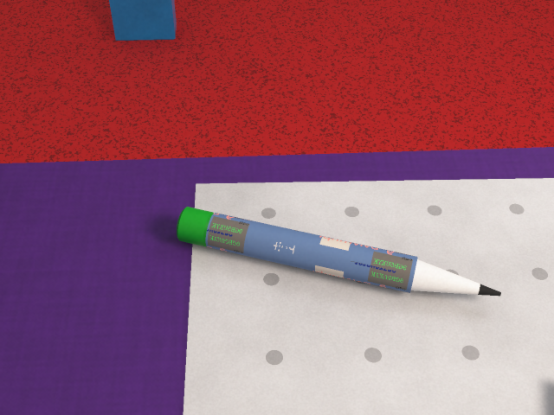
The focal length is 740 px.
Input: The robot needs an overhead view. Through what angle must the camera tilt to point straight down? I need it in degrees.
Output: 44 degrees
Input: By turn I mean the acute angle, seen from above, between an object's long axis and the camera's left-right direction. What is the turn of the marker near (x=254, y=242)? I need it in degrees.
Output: 16 degrees
